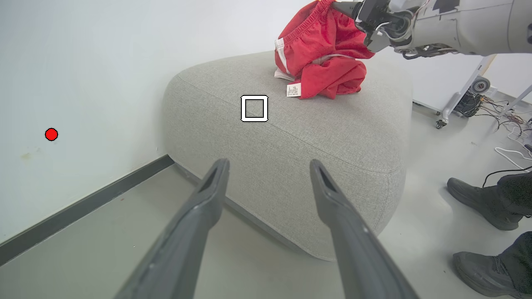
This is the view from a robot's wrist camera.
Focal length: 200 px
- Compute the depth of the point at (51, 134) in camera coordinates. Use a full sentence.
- Relative to the camera, the point at (51, 134) sits at a depth of 0.364 m.
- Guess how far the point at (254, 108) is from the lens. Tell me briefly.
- The scene depth at the point at (254, 108) is 0.387 m.
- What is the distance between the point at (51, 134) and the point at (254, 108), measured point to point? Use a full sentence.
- A straight line from the point at (51, 134) to the point at (254, 108) would be 0.401 m long.
